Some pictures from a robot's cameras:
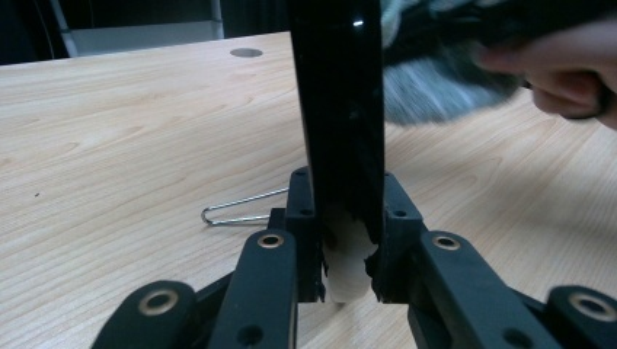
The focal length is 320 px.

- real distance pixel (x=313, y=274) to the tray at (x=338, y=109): 44 millimeters.
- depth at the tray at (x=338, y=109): 62 millimeters.
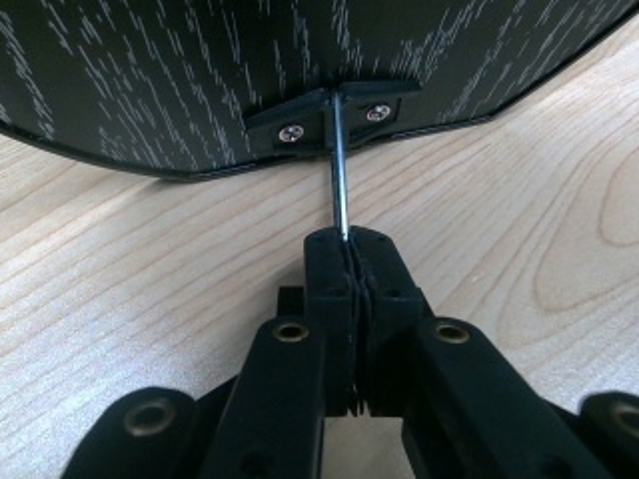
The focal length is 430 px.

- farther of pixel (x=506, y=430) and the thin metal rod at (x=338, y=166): The thin metal rod at (x=338, y=166).
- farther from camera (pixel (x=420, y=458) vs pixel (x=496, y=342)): Pixel (x=496, y=342).
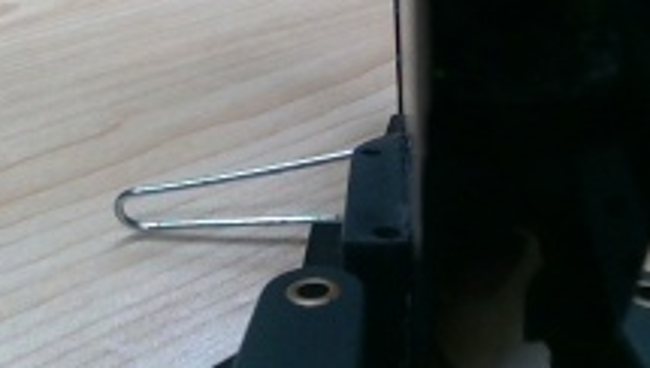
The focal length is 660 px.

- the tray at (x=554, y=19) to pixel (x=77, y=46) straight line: 228 millimeters.
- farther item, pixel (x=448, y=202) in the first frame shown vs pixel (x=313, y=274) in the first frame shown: Pixel (x=448, y=202) in the first frame shown.
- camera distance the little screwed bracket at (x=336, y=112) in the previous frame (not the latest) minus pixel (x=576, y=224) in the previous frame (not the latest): -31 millimeters.
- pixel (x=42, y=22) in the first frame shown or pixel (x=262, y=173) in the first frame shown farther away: Pixel (x=42, y=22) in the first frame shown.
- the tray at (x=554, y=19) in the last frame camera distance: 42 millimeters.
